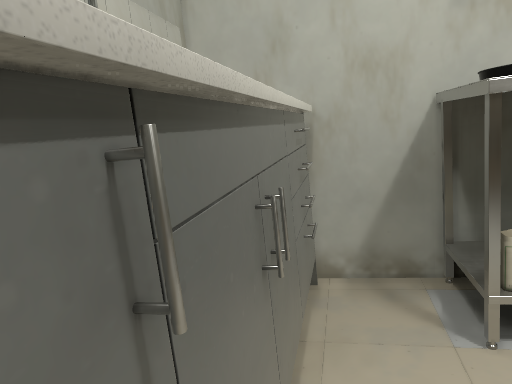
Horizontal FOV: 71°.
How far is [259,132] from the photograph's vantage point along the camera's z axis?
788 mm

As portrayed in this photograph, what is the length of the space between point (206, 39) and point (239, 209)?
148.5cm

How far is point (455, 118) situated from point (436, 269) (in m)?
0.74

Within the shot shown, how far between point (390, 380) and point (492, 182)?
703mm

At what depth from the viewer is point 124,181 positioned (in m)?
0.30

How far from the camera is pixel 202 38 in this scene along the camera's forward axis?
6.019 ft

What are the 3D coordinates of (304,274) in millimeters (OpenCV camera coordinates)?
(186, 316, 1371)

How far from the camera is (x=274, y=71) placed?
1.78m

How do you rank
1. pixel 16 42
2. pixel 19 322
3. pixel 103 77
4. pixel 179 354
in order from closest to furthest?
pixel 16 42 < pixel 19 322 < pixel 103 77 < pixel 179 354

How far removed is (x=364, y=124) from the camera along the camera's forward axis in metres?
1.74

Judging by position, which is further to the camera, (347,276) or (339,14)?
(347,276)

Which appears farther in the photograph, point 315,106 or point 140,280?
point 315,106

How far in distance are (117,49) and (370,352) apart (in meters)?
1.34

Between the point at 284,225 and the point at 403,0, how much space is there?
1.36 metres

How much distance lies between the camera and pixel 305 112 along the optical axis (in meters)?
1.72

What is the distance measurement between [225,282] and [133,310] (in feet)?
0.76

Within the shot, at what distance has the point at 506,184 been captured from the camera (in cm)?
164.4

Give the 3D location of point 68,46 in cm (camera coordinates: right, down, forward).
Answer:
(-10.0, -7.7, 19.0)

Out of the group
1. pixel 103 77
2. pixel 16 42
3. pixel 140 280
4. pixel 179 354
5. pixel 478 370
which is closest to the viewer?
pixel 16 42

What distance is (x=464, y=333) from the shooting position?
1.33 metres

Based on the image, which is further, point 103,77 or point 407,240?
point 407,240

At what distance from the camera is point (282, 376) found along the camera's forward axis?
85.9 cm

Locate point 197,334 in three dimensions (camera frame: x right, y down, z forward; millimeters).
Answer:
(-68, 165, 415)
